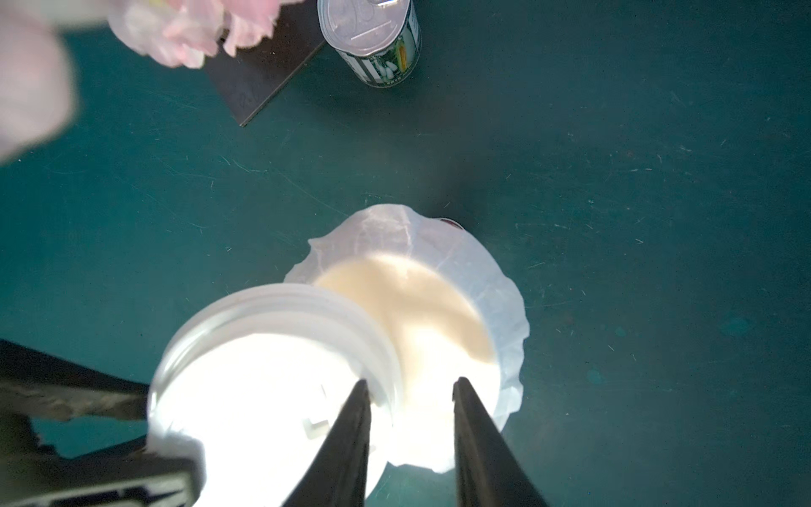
<question>Fingertip proximity: the small can or the crinkled leak-proof paper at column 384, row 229? Reply in plain English.</question>
<answer>It's the crinkled leak-proof paper that's closer.</answer>
